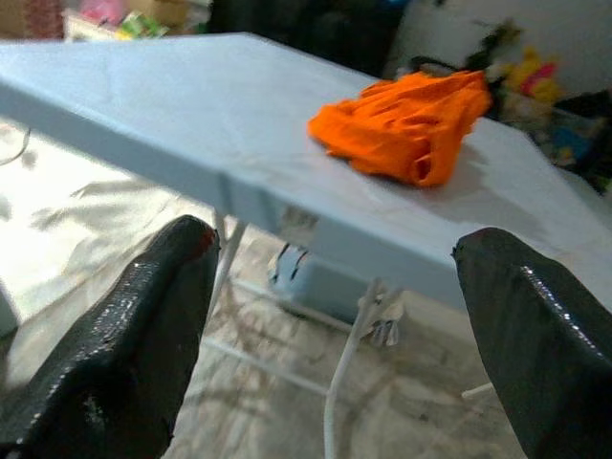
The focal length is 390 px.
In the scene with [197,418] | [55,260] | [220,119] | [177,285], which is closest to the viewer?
[177,285]

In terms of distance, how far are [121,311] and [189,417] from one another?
3.044ft

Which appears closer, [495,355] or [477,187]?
[495,355]

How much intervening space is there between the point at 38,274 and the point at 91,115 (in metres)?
0.97

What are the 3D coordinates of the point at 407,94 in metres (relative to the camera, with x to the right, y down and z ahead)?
(0.121, -0.149, 0.454)

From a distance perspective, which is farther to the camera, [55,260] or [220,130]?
[55,260]

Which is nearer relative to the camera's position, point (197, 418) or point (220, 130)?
point (220, 130)

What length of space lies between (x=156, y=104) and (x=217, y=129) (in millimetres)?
69

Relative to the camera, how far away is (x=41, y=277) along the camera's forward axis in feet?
3.56

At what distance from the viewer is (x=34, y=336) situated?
3.061ft

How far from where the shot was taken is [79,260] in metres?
1.17

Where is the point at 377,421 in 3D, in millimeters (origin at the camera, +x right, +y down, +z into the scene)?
(184, 491, 966)

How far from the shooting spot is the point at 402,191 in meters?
0.39

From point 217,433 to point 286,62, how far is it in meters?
0.80

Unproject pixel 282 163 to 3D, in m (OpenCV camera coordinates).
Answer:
(-0.019, -0.054, 0.364)

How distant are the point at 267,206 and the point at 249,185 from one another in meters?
0.02

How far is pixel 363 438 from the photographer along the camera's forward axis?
91.7 centimetres

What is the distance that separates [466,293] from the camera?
99 millimetres

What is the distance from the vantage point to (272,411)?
3.009 ft

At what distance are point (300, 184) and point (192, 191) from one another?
90 millimetres

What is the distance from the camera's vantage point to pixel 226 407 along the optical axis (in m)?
0.90

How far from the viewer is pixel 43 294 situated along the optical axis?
3.416ft

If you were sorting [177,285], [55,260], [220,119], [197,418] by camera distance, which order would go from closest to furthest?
1. [177,285]
2. [220,119]
3. [197,418]
4. [55,260]
